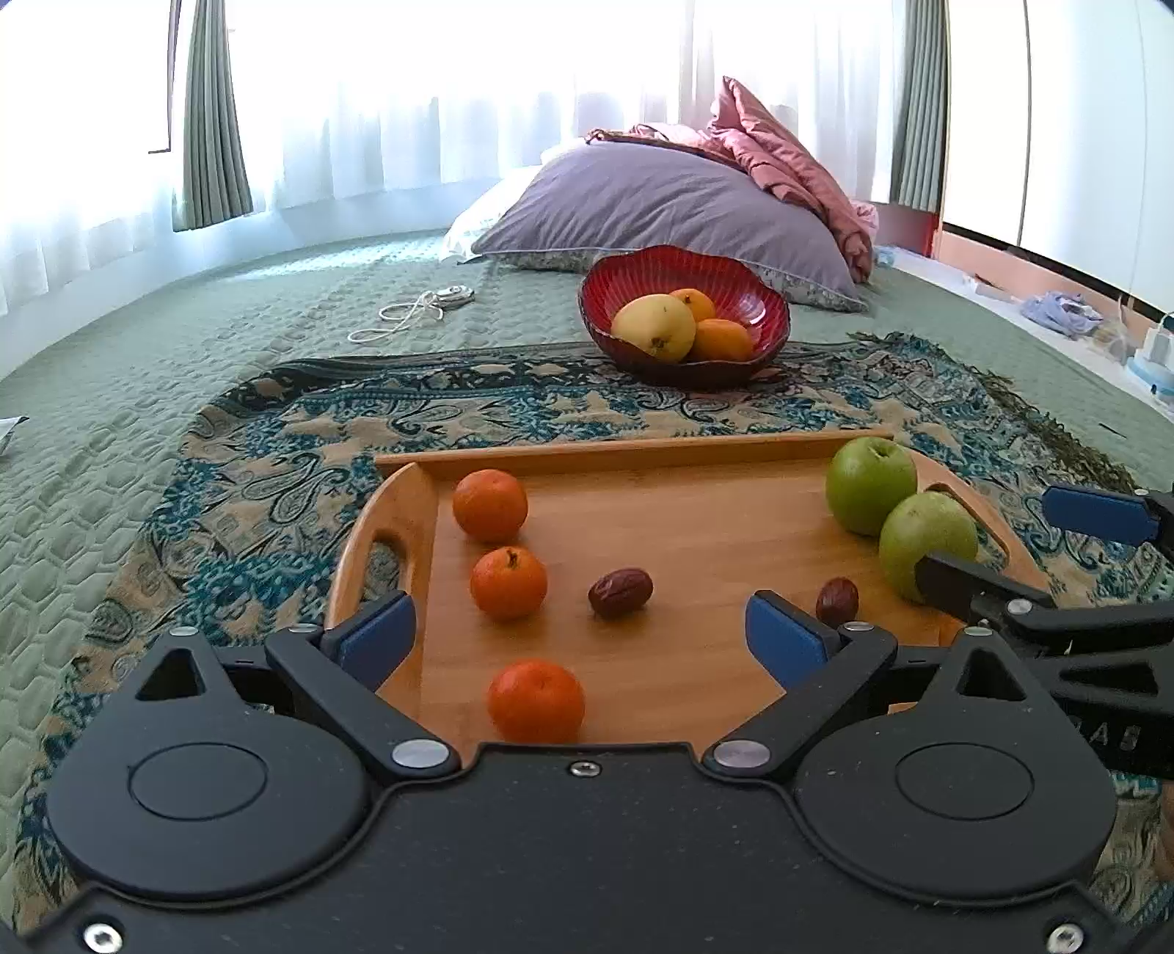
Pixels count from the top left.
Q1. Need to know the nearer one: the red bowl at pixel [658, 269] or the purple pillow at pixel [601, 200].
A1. red bowl

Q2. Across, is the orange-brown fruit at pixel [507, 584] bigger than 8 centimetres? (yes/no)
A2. No

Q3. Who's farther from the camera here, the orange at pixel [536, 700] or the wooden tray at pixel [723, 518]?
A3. wooden tray

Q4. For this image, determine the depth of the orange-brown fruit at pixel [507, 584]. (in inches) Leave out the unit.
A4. 9.1

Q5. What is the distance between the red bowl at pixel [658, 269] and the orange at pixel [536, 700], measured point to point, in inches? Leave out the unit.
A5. 19.9

